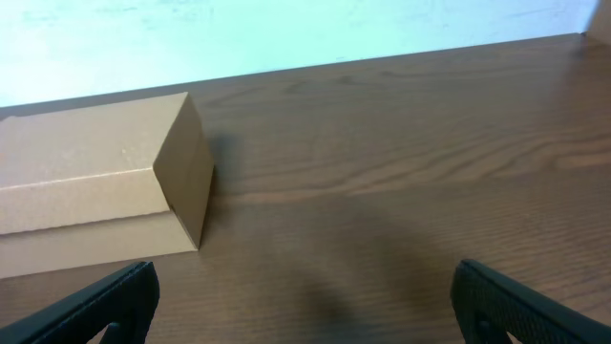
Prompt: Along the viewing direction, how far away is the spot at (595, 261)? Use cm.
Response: It's about 25 centimetres away.

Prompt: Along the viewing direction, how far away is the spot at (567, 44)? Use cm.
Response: It's about 55 centimetres away.

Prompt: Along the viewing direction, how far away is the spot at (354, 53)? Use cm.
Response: It's about 59 centimetres away.

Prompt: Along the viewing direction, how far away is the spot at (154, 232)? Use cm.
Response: It's about 27 centimetres away.

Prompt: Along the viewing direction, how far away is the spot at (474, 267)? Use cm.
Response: It's about 9 centimetres away.

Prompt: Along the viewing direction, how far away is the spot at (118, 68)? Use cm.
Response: It's about 58 centimetres away.

